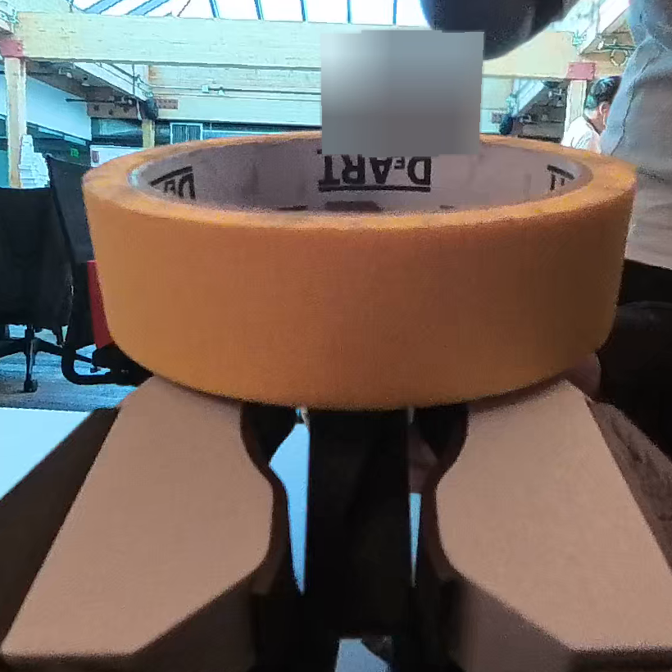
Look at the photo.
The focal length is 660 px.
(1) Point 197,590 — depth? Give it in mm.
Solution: 69 millimeters
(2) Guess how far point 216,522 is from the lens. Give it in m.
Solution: 0.077 meters
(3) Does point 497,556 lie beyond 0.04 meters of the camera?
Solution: Yep
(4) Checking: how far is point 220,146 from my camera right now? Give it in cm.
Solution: 13.8 centimeters
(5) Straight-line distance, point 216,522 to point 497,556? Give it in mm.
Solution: 32 millimeters
